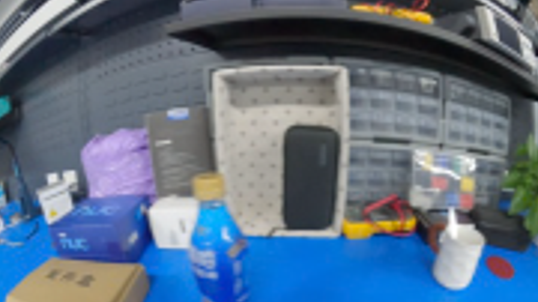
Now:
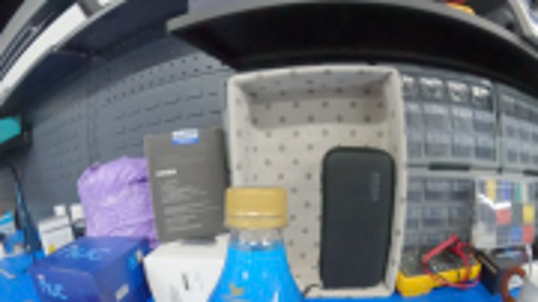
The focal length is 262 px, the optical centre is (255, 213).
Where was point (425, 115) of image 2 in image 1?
[373, 99]
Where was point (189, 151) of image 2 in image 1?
[181, 125]
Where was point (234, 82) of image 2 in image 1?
[218, 75]
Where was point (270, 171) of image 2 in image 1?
[244, 140]
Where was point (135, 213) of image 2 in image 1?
[136, 175]
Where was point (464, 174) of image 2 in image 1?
[405, 147]
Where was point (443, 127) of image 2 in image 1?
[388, 109]
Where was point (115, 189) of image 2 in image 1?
[118, 157]
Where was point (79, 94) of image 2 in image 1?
[70, 70]
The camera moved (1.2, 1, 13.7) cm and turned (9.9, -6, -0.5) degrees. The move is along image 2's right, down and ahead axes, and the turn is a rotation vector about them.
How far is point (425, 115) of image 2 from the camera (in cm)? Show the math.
Same point in image 1: (373, 99)
Lens distortion: too large to triangulate
Estimated depth ~ 35.8 cm
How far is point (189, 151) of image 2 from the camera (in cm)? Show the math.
Same point in image 1: (181, 125)
Lens distortion: too large to triangulate
Estimated depth ~ 43.5 cm
